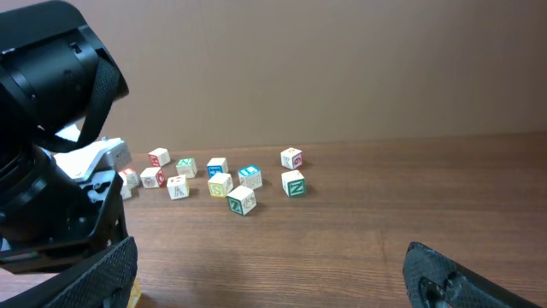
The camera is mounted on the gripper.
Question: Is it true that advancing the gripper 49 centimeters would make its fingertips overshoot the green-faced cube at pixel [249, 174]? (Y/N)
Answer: Y

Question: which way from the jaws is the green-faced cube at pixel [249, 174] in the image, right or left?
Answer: left

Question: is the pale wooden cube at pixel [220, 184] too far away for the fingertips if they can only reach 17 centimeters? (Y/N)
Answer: Y

